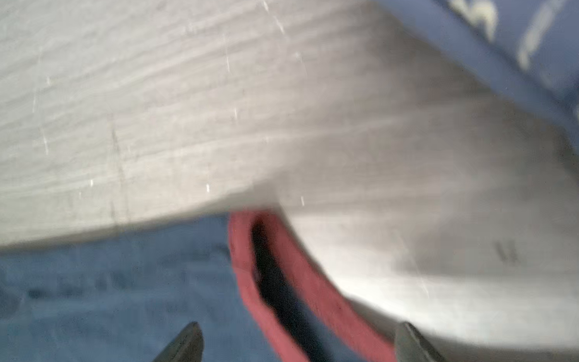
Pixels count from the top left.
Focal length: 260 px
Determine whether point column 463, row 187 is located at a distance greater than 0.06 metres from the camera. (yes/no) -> Yes.
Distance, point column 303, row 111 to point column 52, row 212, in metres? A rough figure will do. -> 0.20 metres.
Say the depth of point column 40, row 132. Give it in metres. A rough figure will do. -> 0.19 metres.
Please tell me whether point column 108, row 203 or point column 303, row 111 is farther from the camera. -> Point column 108, row 203.
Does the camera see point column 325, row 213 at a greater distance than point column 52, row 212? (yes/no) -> No.
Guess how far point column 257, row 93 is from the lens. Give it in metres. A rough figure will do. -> 0.13 metres.
